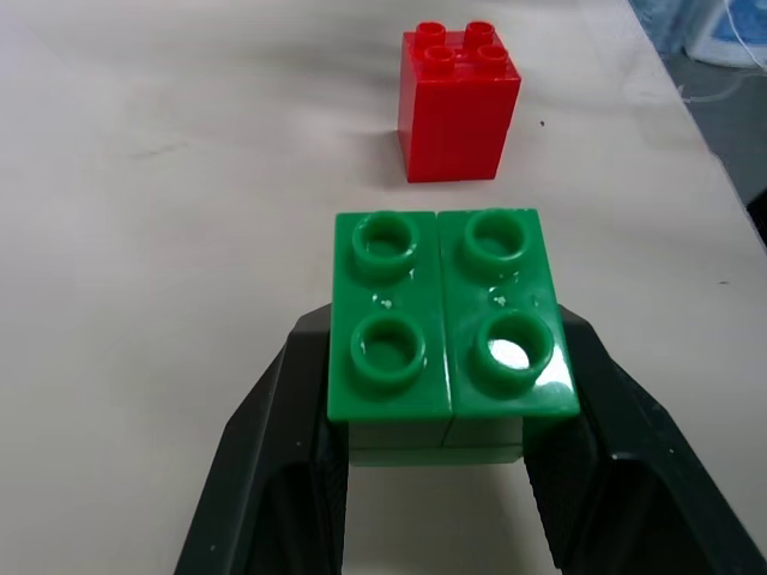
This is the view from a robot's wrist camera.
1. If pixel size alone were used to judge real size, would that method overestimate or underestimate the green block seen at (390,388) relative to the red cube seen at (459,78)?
overestimate
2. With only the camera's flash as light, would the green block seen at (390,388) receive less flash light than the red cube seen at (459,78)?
no
